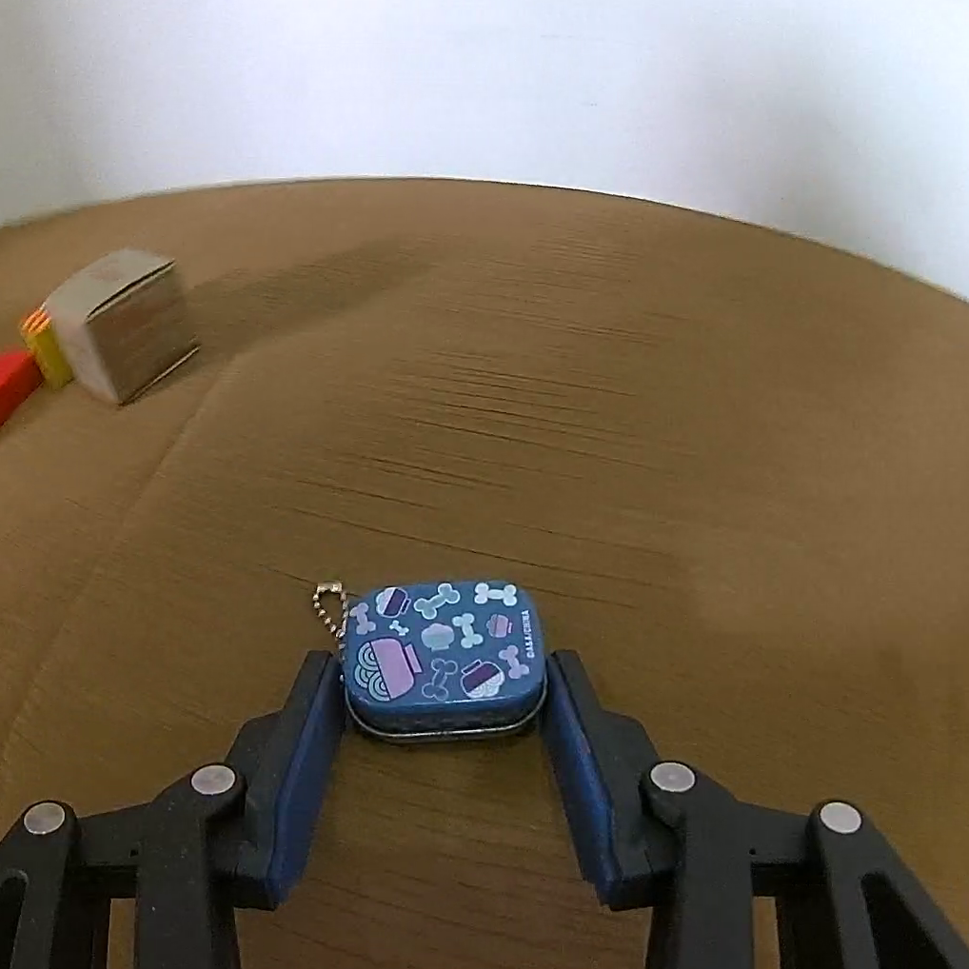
Query: How far away from the viewer does the small blue tin sit in mm? A rough figure will do.
Result: 104 mm
Query: I need the width of the small blue tin. In mm, please. A rough figure will do.
Result: 38 mm
